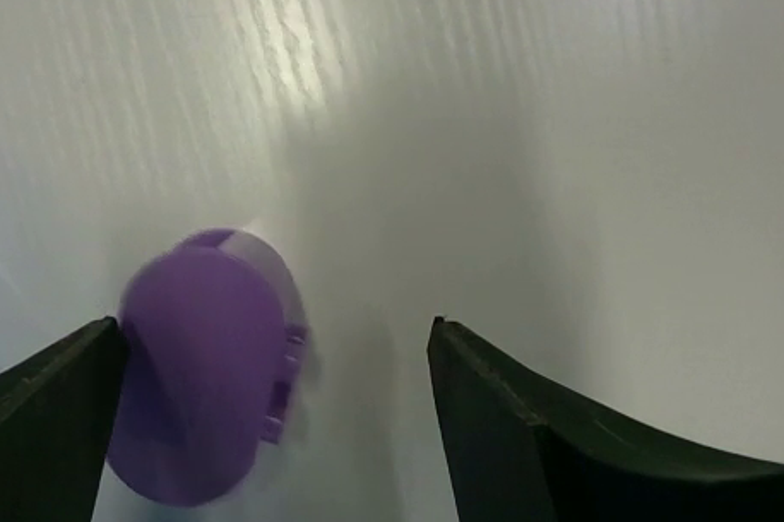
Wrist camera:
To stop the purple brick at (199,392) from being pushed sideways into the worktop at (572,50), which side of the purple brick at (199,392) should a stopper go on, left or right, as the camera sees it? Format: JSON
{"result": "right"}

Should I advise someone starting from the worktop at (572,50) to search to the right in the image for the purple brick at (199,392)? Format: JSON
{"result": "no"}

